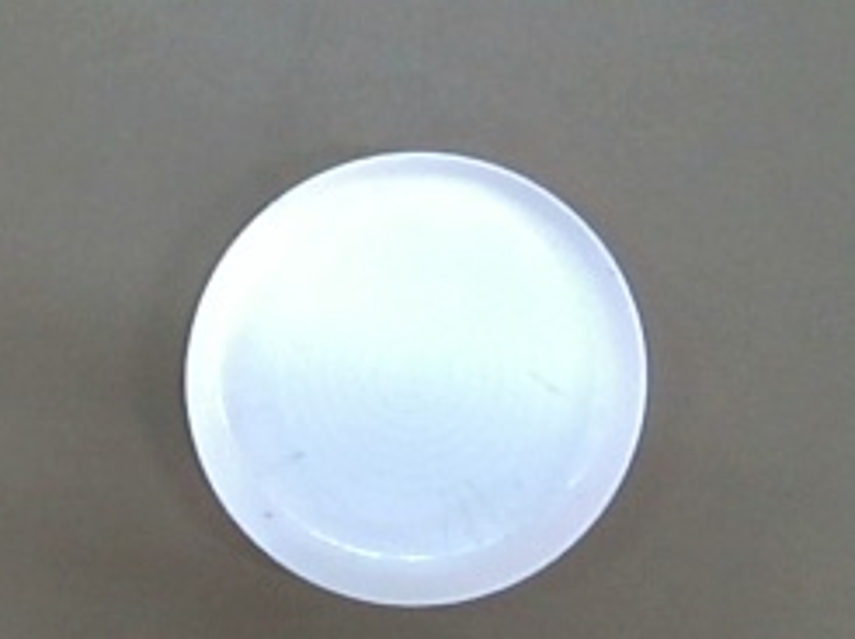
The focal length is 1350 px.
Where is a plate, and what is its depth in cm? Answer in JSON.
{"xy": [415, 380], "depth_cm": 55.7}
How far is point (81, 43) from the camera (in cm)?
54.6
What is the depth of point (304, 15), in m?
0.544
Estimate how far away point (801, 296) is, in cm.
55.4
